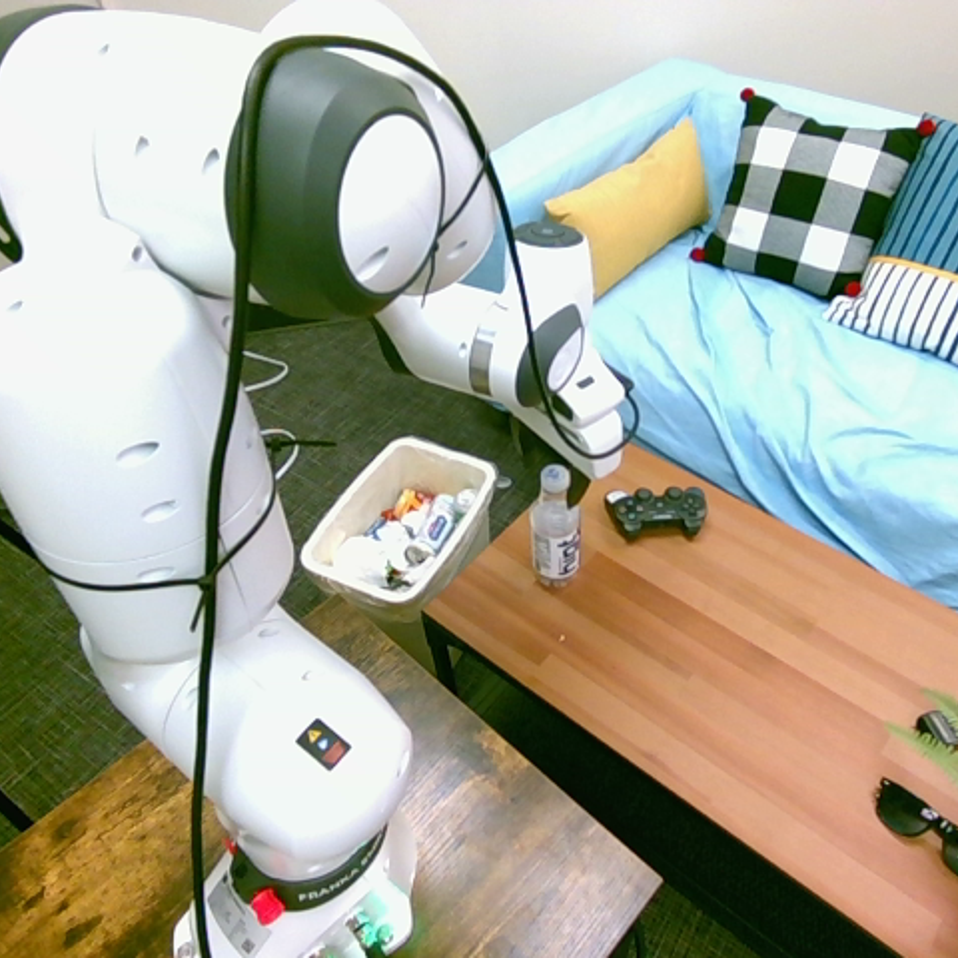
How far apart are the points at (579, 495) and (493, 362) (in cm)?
29.3
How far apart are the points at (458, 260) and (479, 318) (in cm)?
19.7
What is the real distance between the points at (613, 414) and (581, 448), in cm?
5.1
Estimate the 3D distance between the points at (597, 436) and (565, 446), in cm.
6.5
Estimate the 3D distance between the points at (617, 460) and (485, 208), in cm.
40.5
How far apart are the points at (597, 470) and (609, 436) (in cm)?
4.0
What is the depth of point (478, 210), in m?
0.47
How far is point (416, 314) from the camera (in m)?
0.69
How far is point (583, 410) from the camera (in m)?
0.77
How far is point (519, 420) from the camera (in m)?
0.93
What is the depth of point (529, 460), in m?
0.98
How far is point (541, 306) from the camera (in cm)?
68.0
